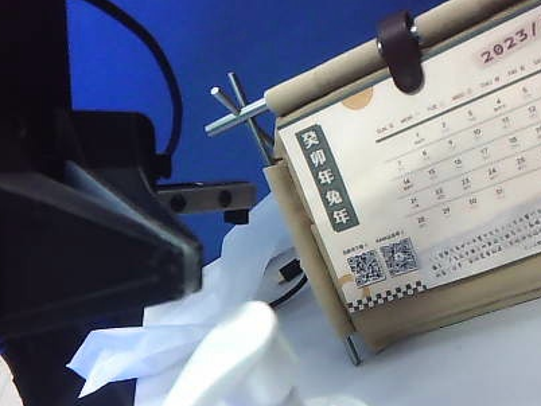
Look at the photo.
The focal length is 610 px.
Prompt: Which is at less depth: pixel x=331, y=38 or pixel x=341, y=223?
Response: Pixel x=341, y=223

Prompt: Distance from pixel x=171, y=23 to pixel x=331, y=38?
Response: 0.129 meters

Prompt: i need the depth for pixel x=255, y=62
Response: 0.516 meters

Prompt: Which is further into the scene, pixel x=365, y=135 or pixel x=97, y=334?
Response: Pixel x=97, y=334

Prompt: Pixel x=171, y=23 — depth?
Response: 0.502 meters

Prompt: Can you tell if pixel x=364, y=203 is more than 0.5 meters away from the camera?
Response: No

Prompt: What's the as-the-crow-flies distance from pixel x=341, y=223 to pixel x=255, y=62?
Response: 0.224 meters

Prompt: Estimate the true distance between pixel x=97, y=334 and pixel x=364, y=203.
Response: 0.258 meters

